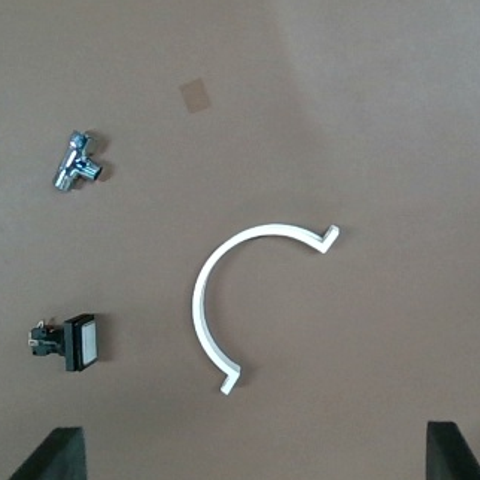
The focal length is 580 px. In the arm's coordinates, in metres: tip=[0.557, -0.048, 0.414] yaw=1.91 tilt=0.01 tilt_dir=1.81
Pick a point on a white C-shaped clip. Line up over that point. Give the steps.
White C-shaped clip: pixel (269, 230)
Going straight down, the gripper lands at: (280, 242)
Offset right in the picture ≈ -0.011 m
Offset up in the picture ≈ 0.014 m
Picture right, in the arm's axes = (cos(yaw), sin(yaw)) = (cos(1.91), sin(1.91)) = (-0.333, 0.943)
Picture up, in the arm's axes = (-sin(yaw), cos(yaw)) = (-0.943, -0.333)
Move = offset right * picture right + offset up * picture up = -0.011 * (-0.333, 0.943) + 0.014 * (-0.943, -0.333) = (-0.010, -0.015) m
New position = tip + move = (0.557, -0.048) + (-0.010, -0.015) = (0.547, -0.063) m
Length of the move = sqrt((-0.010)^2 + (-0.015)^2) = 0.018 m
Already lined up (within 0.02 m)? 0.018 < 0.02, so yes
